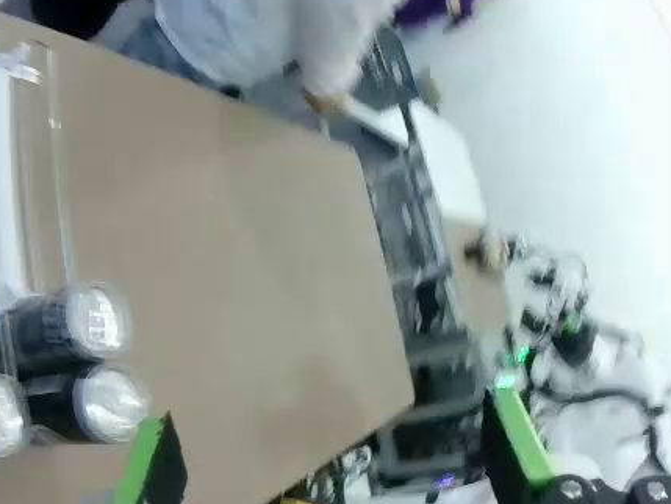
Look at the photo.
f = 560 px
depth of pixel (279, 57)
approximately 933 millimetres
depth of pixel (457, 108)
approximately 4628 millimetres
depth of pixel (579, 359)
approximately 1064 millimetres
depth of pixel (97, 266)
approximately 560 millimetres
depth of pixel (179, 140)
approximately 741 millimetres
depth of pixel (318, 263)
approximately 1013 millimetres
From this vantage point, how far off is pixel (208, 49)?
approximately 893 millimetres
